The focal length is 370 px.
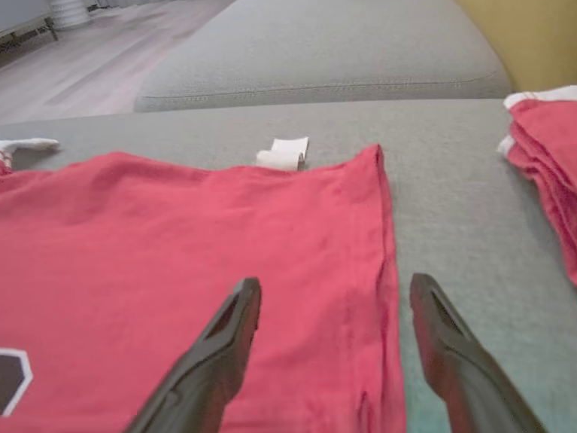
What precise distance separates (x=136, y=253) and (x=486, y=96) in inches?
18.53

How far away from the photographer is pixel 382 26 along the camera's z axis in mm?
578

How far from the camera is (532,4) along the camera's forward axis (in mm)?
478

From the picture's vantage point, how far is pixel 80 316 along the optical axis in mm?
172

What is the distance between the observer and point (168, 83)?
56.5 cm

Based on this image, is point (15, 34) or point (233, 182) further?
point (15, 34)

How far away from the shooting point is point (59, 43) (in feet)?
8.85

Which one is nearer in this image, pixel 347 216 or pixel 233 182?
pixel 347 216

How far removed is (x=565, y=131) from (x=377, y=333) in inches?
5.59

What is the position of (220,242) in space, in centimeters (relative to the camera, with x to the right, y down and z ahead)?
(-3.4, 1.3, 19.3)

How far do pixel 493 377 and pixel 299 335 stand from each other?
8.6 cm

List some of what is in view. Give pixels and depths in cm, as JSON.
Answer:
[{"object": "garment", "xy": [149, 243], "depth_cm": 20.1}]

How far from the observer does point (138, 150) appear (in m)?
0.30

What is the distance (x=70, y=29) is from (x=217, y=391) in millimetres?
3638

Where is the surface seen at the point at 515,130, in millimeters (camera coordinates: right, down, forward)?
(132, -51, 209)

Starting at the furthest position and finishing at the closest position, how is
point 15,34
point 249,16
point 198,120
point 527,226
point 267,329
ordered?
1. point 15,34
2. point 249,16
3. point 198,120
4. point 527,226
5. point 267,329

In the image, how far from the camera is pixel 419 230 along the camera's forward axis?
183mm

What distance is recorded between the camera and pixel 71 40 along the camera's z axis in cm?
272.9
